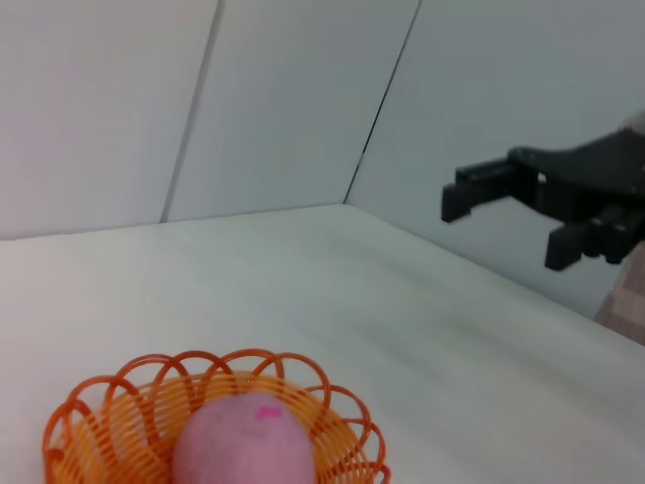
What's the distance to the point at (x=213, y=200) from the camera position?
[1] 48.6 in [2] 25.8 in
[2]
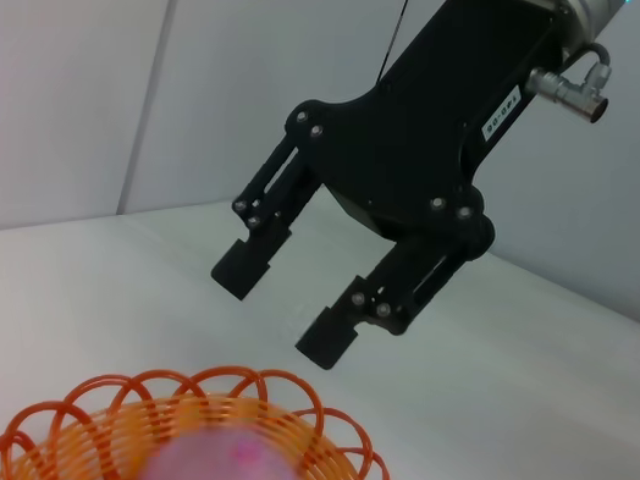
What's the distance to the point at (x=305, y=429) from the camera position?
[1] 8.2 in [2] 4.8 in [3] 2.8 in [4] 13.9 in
[4]
